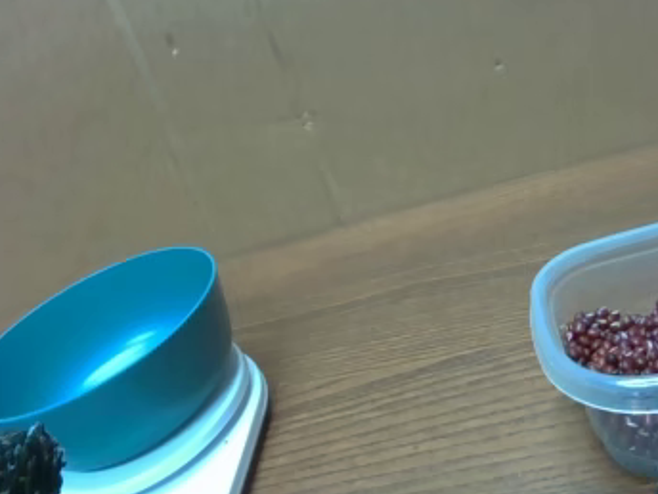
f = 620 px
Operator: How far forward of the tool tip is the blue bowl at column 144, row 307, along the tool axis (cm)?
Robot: 32.4
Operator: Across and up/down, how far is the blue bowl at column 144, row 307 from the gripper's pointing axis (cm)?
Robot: 16.7 to the left, then 16.8 down
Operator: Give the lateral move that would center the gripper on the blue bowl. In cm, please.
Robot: 16.7 to the left
